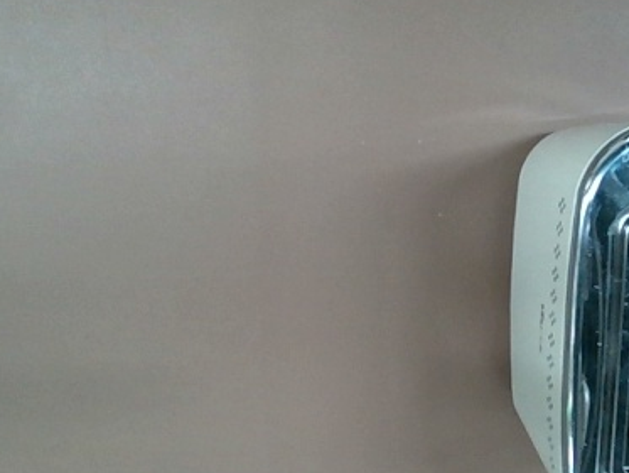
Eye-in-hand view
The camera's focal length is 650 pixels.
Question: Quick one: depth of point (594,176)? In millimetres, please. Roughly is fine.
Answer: 323

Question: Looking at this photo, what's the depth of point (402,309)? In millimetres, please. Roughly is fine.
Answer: 521

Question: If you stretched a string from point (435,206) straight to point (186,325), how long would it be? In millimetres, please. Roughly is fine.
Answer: 222

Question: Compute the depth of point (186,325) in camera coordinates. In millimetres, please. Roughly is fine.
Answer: 539

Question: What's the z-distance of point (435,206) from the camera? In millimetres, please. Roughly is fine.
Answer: 507

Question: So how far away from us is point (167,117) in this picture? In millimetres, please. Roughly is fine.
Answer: 517

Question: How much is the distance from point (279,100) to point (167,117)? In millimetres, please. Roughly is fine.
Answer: 86

